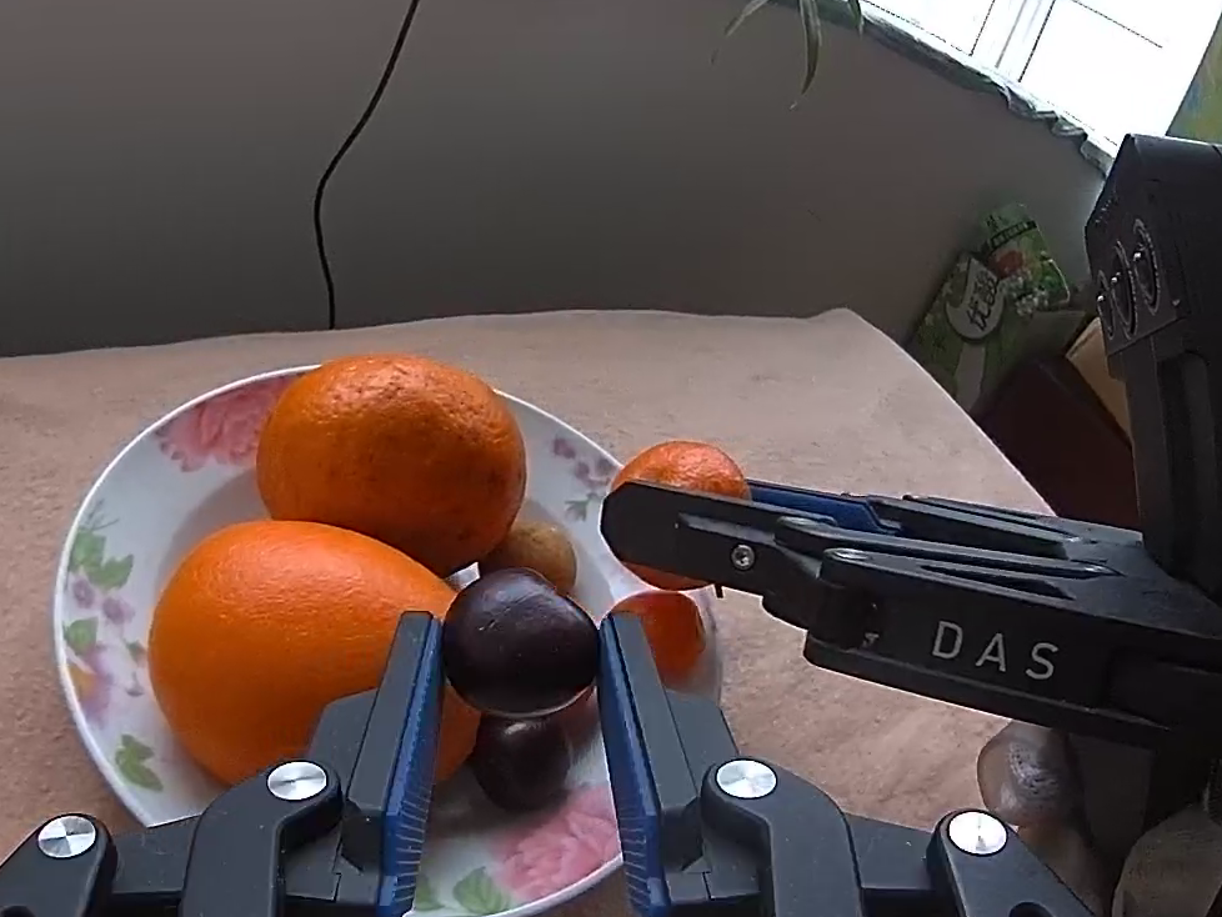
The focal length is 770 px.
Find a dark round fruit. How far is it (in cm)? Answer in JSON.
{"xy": [519, 646], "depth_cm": 11.4}
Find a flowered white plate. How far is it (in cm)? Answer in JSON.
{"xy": [178, 482], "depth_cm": 21.0}
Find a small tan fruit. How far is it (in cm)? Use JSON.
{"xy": [539, 545], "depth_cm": 22.1}
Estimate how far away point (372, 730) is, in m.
0.09
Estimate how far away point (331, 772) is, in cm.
8.0
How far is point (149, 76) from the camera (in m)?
0.33
